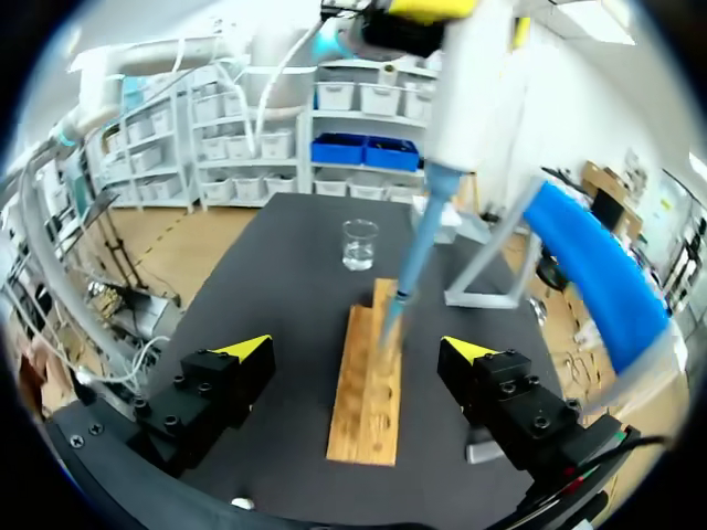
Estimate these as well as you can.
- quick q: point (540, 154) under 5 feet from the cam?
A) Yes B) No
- B
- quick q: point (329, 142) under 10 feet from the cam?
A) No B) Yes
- B
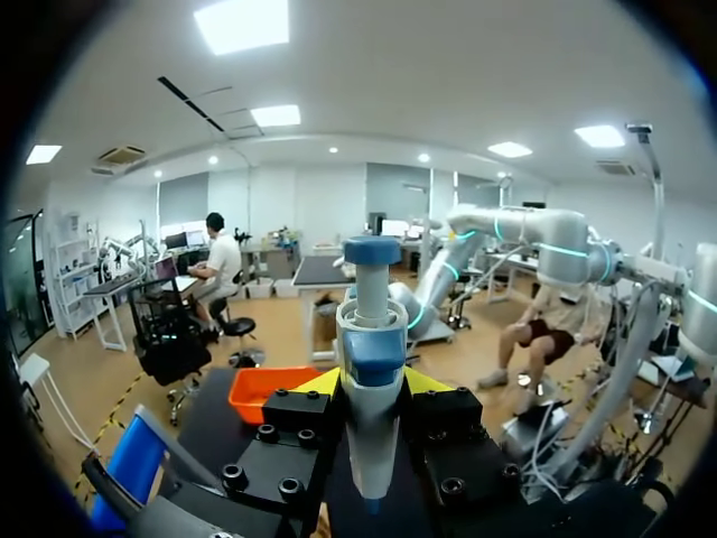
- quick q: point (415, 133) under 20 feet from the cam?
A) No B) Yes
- B
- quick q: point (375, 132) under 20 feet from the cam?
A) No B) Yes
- B
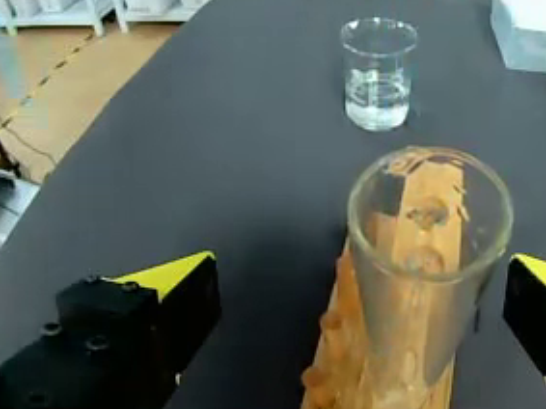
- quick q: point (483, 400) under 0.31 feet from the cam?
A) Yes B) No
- B
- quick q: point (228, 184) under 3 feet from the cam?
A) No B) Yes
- B
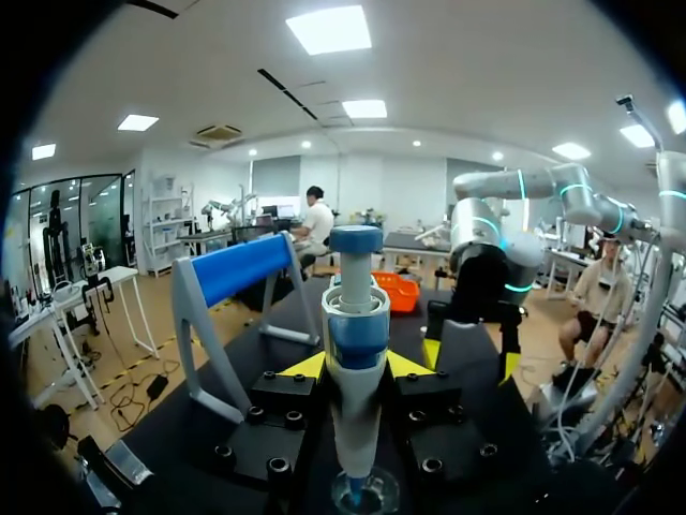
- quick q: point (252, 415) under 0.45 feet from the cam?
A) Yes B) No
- A
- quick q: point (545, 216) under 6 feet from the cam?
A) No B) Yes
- A
